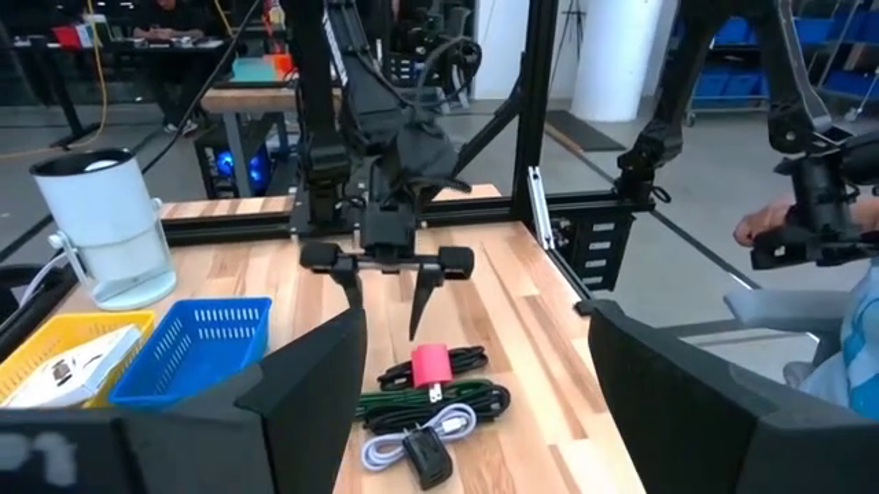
Exercise: find the lateral displacement from the fingertips to the red block at (433, 367). Measure in centimeters. Return JSON. Positive means right.
Answer:
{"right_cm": -2.0}
What's the approach-axis offset to the red block at (433, 367) from the fingertips (centimeters)? Return JSON.
Answer:
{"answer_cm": 28.8}
Does the robot need to move its hand up or down, as its camera sees things, to point at the red block at (433, 367)? Return JSON.
Answer:
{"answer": "down"}
